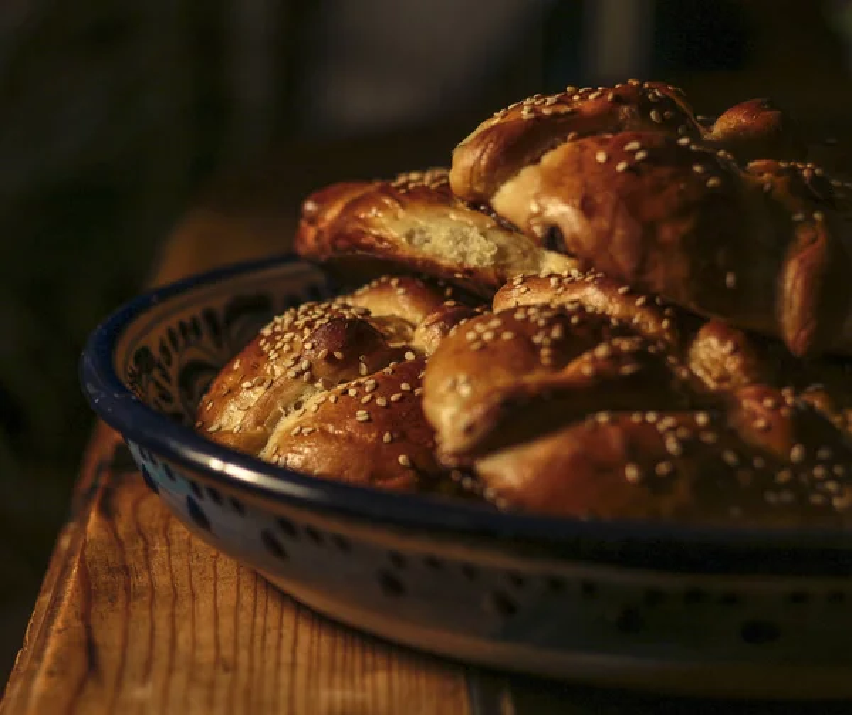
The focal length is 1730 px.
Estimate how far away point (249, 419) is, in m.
0.530
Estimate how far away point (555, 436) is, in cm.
44.3
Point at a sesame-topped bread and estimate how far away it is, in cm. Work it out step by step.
Position in the image: (675, 206)
Edges: (476, 129), (851, 274)
Size in pixels = sqrt((851 - 476)^2 + (274 - 129)^2) = 402 px
True size: about 11.1 cm
Distance from the camera = focal length * true size / size in pixels = 1730 * 11.1 / 402 = 47.8 cm
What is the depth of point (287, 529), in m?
0.449
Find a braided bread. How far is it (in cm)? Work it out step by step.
Position in the image: (338, 388)
Edges: (213, 439), (472, 314)
Size in pixels = sqrt((472 - 213)^2 + (439 - 314)^2) = 288 px
True size: about 8.8 cm
Distance from the camera = focal length * true size / size in pixels = 1730 * 8.8 / 288 = 52.9 cm
